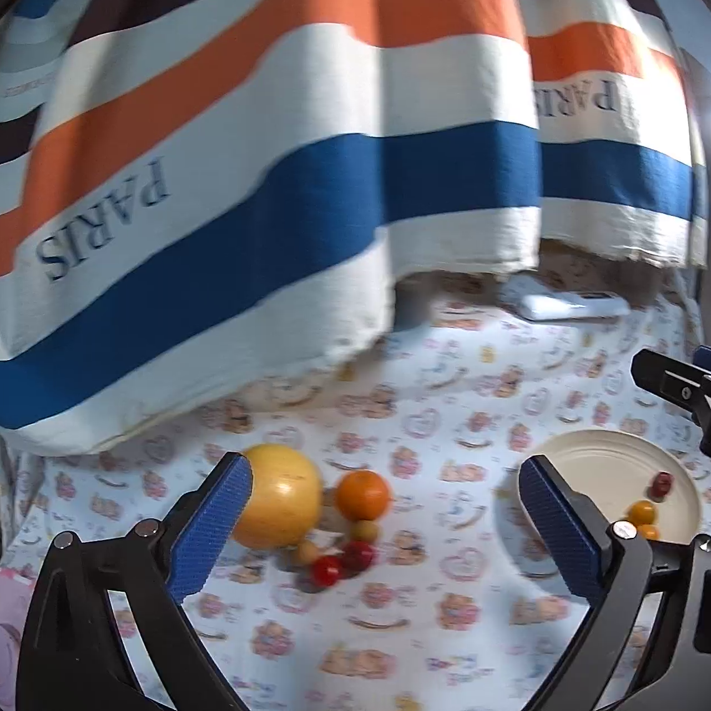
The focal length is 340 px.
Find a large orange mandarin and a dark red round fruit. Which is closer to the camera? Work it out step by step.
Large orange mandarin: at (361, 494), depth ~ 26.6 cm
Dark red round fruit: at (358, 554), depth ~ 22.5 cm
Comparison: 22.5 < 26.6
Answer: dark red round fruit
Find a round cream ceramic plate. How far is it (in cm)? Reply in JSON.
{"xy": [611, 466], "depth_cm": 29.2}
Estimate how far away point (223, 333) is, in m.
0.203
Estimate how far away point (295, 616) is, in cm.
18.9
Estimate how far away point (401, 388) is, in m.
0.303
